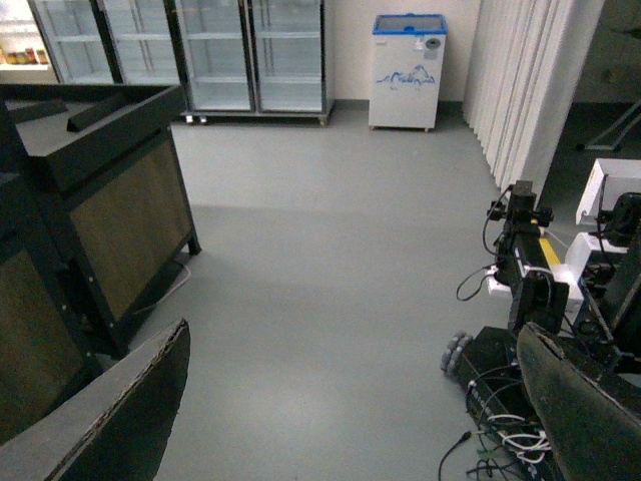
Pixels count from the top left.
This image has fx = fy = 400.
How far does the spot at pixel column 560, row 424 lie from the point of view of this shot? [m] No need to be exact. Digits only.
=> 0.09
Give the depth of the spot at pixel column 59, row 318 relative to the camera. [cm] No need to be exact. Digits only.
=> 102
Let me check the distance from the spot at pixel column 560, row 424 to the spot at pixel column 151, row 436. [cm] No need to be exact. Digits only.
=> 9
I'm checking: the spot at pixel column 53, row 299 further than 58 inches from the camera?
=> no
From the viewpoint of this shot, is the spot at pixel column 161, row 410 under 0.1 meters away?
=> yes
